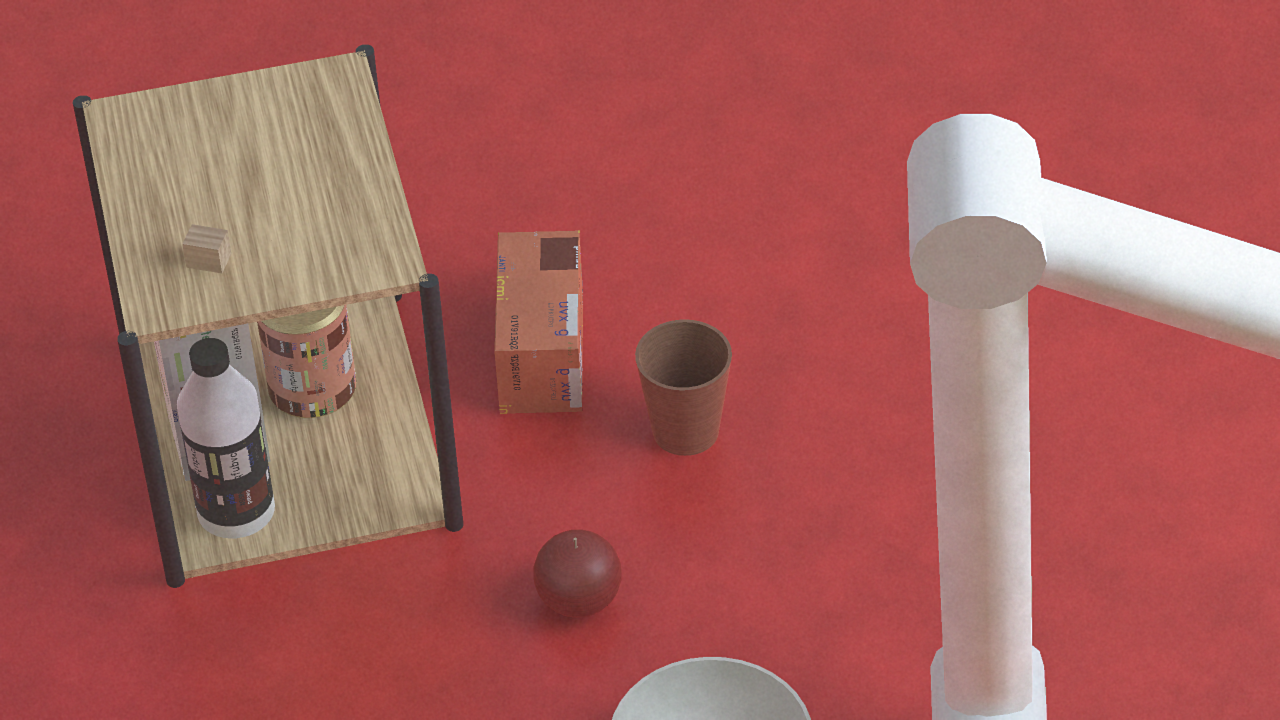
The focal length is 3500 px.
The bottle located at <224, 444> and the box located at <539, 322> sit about 1 ft from each other.
